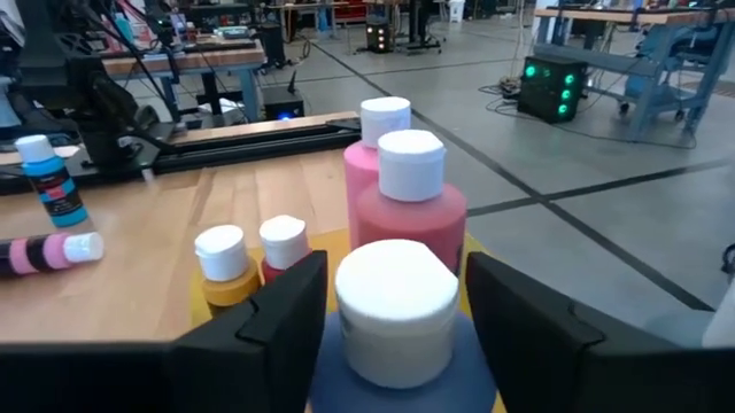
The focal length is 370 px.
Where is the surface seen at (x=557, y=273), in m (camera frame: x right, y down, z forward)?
(0.791, 0.289, 1.532)

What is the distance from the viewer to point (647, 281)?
1469 mm

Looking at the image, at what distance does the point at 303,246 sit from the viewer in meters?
0.22

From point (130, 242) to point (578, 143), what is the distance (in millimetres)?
2997

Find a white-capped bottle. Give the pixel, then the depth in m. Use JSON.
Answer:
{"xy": [395, 301], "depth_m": 0.079}

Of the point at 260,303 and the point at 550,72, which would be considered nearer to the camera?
the point at 260,303

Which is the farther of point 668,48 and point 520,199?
point 668,48

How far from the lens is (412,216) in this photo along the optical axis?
14.9 cm

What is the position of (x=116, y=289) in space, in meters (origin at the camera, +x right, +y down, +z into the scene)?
(-0.219, 0.076, 0.326)

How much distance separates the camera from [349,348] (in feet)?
0.28

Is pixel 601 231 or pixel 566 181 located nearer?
pixel 601 231

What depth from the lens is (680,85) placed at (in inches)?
113.03

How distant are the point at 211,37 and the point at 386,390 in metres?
2.46

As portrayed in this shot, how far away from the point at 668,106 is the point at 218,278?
3505mm

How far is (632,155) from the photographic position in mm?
2509

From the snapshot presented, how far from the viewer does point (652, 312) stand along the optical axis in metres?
1.33

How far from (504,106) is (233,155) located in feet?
11.50

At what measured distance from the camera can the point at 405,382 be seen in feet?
0.27
